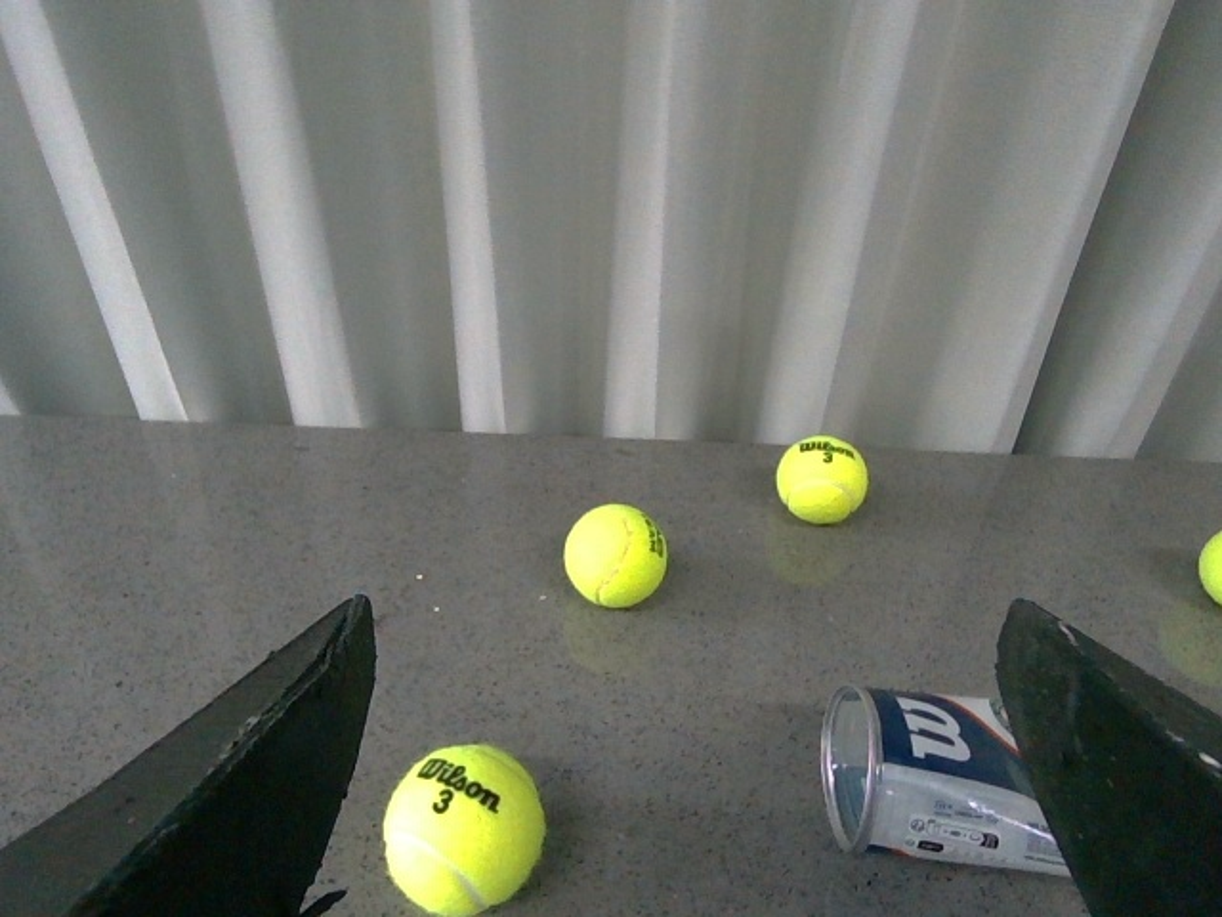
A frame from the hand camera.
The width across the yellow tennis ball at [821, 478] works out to 6.9 centimetres.
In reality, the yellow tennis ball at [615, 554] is 6.6 centimetres wide.
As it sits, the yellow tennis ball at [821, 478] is 6.3 centimetres tall.
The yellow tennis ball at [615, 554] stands 6.1 centimetres high.
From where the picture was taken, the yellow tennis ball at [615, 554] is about 48.1 centimetres away.
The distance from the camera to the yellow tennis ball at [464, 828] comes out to 30.7 centimetres.
